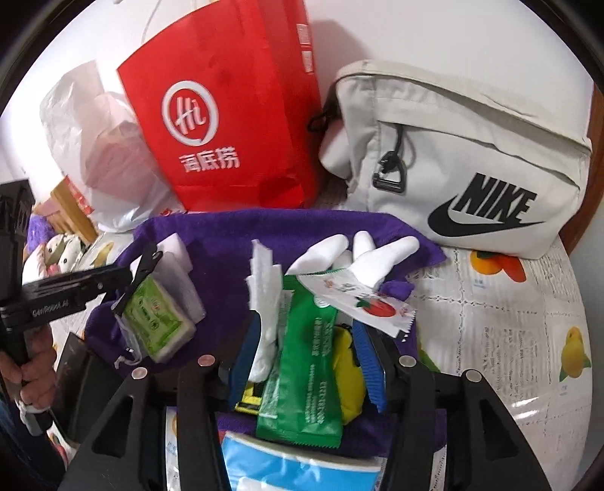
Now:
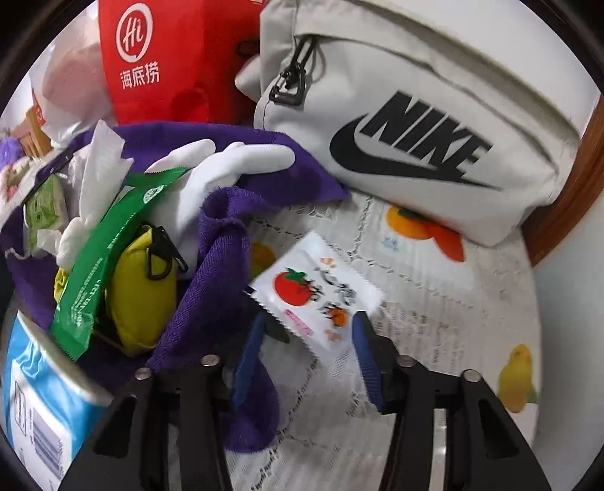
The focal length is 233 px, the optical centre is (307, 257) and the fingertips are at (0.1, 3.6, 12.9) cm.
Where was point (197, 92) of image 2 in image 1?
[289, 178]
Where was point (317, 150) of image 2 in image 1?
[418, 224]
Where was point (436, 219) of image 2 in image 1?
[503, 253]
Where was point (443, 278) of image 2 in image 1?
[516, 297]
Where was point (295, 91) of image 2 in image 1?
[397, 180]
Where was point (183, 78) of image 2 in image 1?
[270, 164]
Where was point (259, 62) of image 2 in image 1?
[346, 145]
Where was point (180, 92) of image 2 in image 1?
[268, 177]
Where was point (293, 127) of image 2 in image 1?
[397, 208]
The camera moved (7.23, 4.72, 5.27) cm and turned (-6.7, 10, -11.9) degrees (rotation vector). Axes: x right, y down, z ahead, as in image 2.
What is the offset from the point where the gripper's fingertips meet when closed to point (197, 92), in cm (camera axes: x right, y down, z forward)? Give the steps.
Match in image 1: (289, 178)
Lens distortion: too large to triangulate
Depth by eye ≈ 17.4 cm
Right of the camera ≈ -11.2 cm
Down from the camera ≈ -16.8 cm
Offset = (right, down, depth) - fingertips = (-11.2, -16.8, 17.4) - (0.1, 3.6, 12.9) = (-11.3, -20.4, 4.5) cm
Between the fingers? no
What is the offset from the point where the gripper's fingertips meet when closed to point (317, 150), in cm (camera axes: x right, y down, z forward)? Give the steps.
Match in image 1: (418, 224)
Lens distortion: too large to triangulate
Depth by eye ≈ 17.2 cm
Right of the camera ≈ 0.8 cm
Down from the camera ≈ -8.5 cm
Offset = (right, down, depth) - fingertips = (0.8, -8.5, 17.2) - (0.1, 3.6, 12.9) = (0.7, -12.1, 4.3) cm
Between the fingers? no
